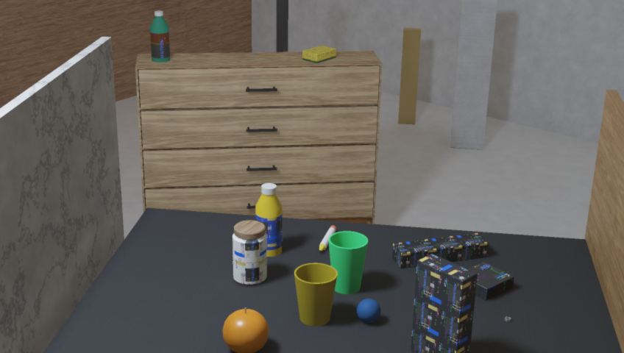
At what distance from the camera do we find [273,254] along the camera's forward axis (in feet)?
6.216

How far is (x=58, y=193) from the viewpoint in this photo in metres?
1.742

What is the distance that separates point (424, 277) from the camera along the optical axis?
1514 millimetres

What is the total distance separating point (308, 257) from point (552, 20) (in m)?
3.395

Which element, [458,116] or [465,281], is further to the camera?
[458,116]

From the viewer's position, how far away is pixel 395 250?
1.875 meters

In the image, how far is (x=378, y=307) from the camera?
1.651m

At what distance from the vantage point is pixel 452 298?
1.480 meters

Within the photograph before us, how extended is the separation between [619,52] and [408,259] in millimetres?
3266

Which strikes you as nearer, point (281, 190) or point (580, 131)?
point (281, 190)

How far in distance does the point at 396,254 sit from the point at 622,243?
44.7cm

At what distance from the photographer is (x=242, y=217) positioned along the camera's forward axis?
2068mm

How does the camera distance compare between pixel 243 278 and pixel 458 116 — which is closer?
pixel 243 278

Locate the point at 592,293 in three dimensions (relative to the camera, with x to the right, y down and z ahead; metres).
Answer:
(0.539, 0.224, 1.780)

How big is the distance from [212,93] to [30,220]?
5.822 feet

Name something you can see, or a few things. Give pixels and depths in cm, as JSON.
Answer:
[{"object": "box", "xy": [443, 307], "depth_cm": 149.9}, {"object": "bottle", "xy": [270, 218], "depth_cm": 186.1}]

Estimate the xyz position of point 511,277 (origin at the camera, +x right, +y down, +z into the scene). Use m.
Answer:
(0.381, 0.194, 1.777)

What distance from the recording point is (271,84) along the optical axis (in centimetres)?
336.8
